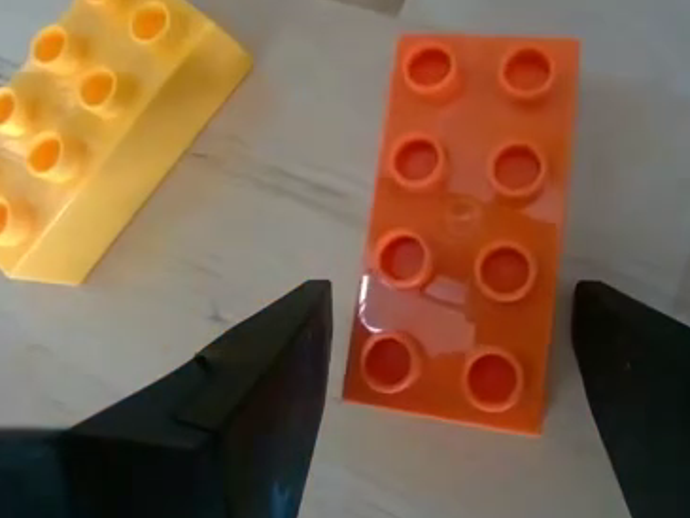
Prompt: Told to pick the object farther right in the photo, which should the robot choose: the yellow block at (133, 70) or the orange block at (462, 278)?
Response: The orange block

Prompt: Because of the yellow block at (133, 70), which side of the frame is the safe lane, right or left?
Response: Right

